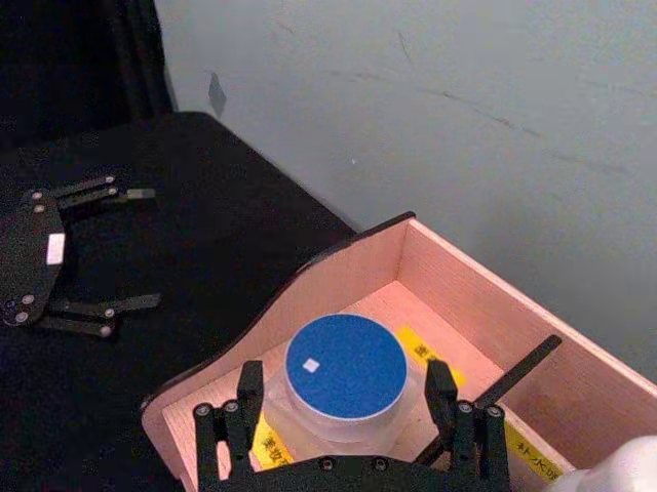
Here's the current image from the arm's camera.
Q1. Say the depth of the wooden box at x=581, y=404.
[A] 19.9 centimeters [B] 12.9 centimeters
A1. A

